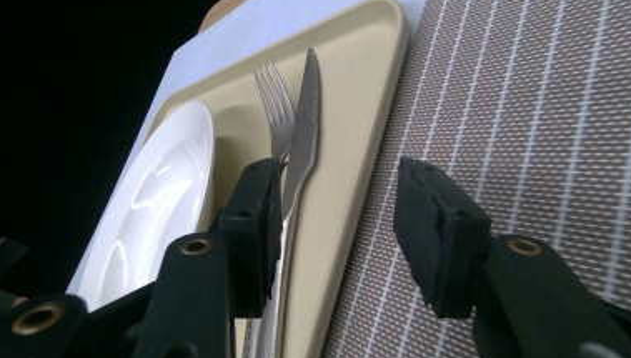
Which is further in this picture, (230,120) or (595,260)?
(230,120)

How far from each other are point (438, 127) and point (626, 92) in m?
0.06

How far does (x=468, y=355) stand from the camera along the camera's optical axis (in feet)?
0.35

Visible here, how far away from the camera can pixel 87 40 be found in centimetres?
88.7

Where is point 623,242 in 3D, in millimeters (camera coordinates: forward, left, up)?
(91, -77, -16)

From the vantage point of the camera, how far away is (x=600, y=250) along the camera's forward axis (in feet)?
0.31

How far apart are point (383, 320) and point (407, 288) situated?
14 millimetres

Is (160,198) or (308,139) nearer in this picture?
(308,139)

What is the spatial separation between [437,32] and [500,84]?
4.8 centimetres

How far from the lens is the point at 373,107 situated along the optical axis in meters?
0.17

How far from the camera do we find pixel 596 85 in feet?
0.36

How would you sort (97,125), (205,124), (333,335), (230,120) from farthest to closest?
1. (97,125)
2. (230,120)
3. (205,124)
4. (333,335)

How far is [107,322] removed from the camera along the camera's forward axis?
0.06 meters

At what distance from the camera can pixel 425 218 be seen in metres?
0.08

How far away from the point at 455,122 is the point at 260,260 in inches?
3.91

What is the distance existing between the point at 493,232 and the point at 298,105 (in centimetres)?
14.1

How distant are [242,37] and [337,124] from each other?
224 mm

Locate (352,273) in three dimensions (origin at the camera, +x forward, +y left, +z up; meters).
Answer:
(0.148, -0.015, -0.039)

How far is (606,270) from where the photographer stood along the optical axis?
91mm

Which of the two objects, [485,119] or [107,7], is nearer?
[485,119]

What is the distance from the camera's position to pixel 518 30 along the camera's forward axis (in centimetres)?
13.6

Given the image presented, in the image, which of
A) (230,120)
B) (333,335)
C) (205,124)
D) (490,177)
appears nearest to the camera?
(490,177)

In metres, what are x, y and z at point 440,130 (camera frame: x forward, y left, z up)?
(0.144, -0.049, 0.019)
